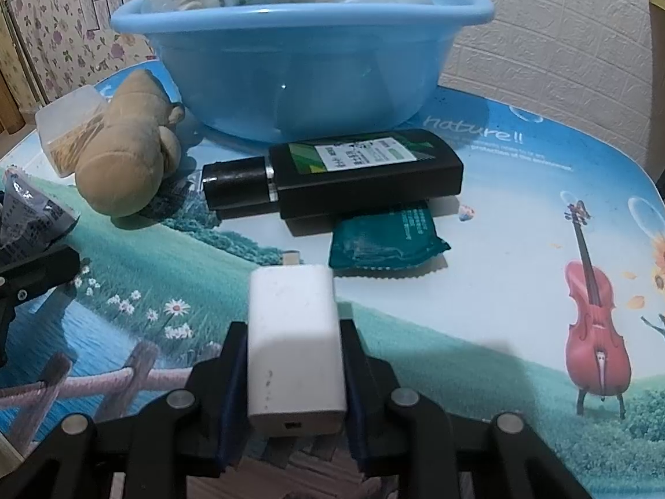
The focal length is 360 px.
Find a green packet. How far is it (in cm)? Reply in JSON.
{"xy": [388, 242], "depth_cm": 14.8}
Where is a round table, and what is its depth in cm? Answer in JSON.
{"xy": [528, 312], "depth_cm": 13.2}
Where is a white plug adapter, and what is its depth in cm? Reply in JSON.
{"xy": [296, 346], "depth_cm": 9.3}
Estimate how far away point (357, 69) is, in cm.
15.6
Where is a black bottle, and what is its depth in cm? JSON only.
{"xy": [354, 178], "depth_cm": 14.5}
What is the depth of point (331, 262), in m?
0.151
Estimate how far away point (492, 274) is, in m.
0.147
